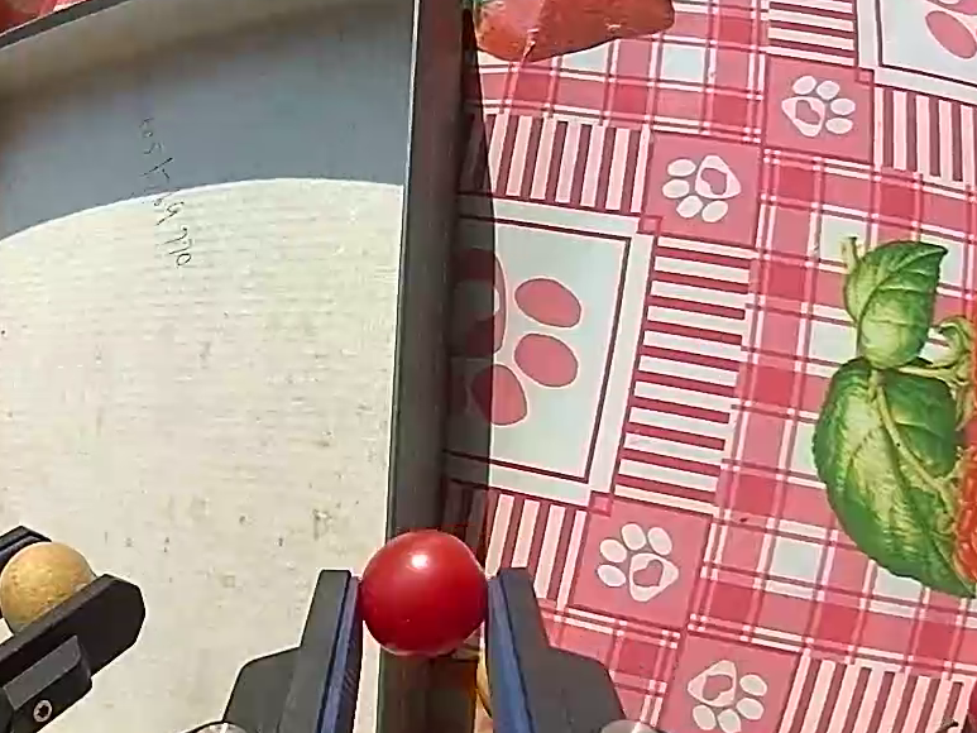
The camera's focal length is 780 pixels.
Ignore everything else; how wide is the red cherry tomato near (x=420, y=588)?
approximately 0.8 inches
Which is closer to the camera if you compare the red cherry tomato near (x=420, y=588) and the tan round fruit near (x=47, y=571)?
the red cherry tomato
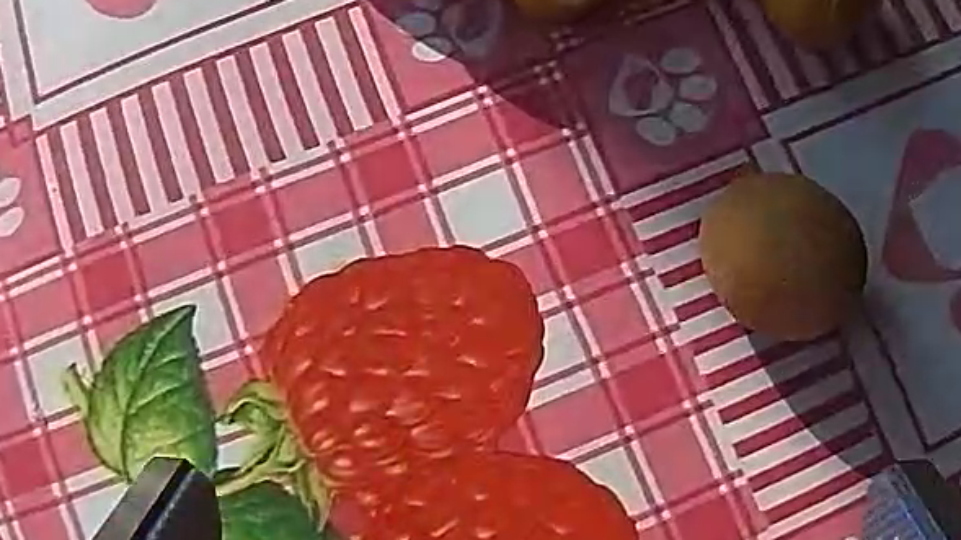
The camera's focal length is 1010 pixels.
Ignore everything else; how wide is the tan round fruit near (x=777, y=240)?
approximately 1.0 inches
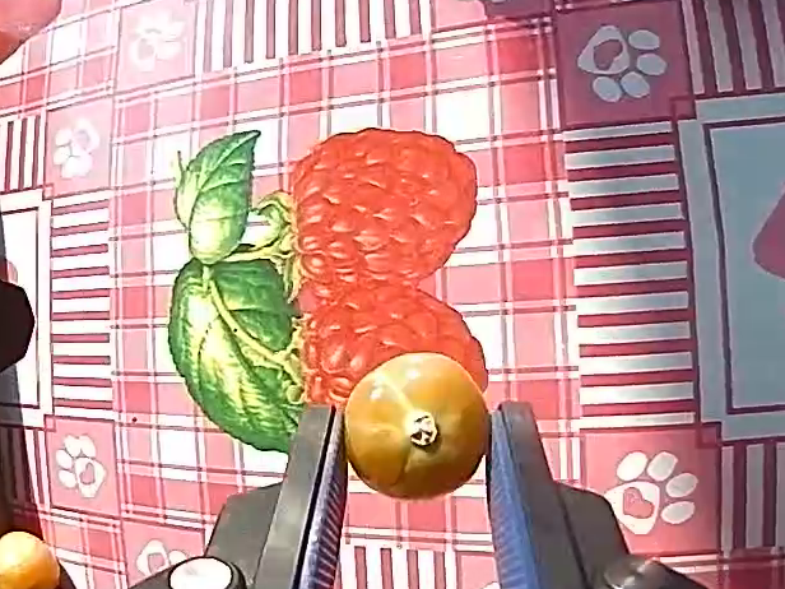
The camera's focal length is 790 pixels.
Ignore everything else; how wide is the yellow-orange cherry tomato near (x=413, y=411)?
approximately 0.8 inches
